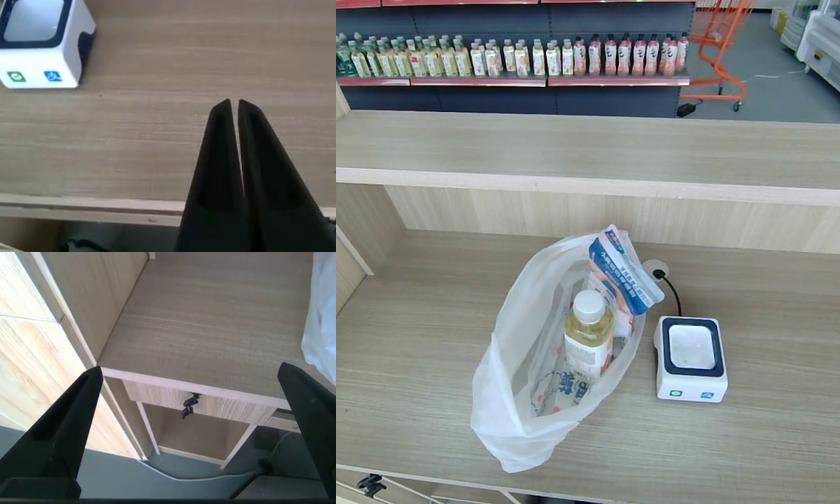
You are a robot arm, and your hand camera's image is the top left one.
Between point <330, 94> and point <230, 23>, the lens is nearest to point <330, 94>.
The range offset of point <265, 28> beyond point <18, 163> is 6.7 cm.
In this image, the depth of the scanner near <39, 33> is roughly 41.5 cm.
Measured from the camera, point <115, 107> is 39.7 cm away.
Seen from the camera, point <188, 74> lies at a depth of 41.2 cm.
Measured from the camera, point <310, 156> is 33.9 cm away.
